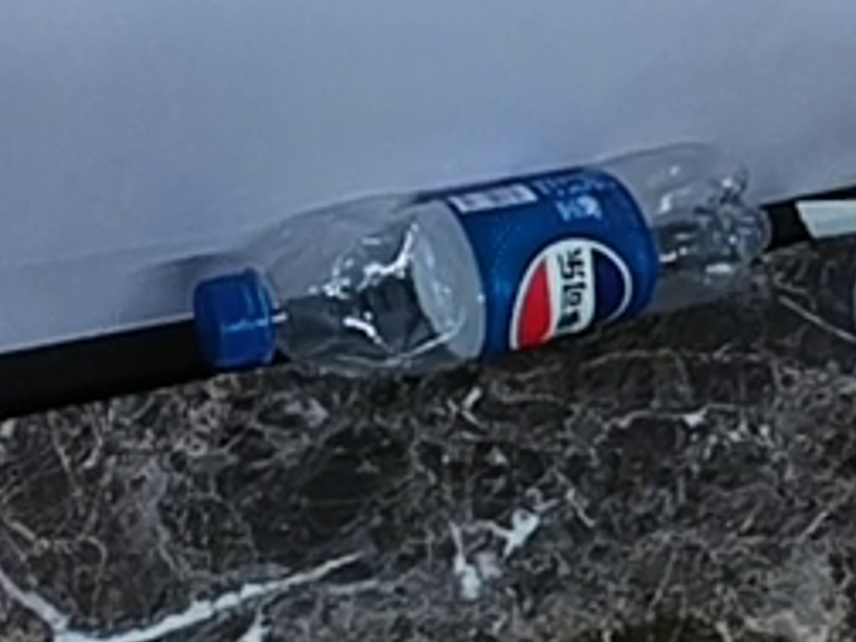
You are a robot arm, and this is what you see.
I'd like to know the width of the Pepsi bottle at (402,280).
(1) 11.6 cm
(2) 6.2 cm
2
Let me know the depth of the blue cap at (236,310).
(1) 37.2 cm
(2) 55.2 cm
1
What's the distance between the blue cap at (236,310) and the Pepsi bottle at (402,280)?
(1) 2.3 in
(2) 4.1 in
1
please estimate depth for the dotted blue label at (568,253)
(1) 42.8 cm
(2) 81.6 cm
1
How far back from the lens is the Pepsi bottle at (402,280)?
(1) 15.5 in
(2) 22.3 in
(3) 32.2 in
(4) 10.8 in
1
